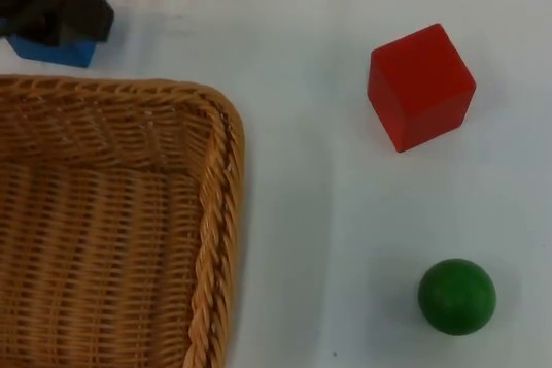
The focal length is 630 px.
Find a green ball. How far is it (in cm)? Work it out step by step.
Position in the image: (457, 297)
Edges: (417, 297), (495, 297)
Apparent size = 495 - 417 = 78 px
Real size ≈ 4.3 cm
Distance = focal length * real size / apparent size = 630 * 4.3 / 78 = 34.7 cm
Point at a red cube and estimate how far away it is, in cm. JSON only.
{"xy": [421, 86], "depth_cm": 37.6}
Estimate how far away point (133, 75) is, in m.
0.436
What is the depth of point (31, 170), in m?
0.401
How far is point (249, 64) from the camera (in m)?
0.438
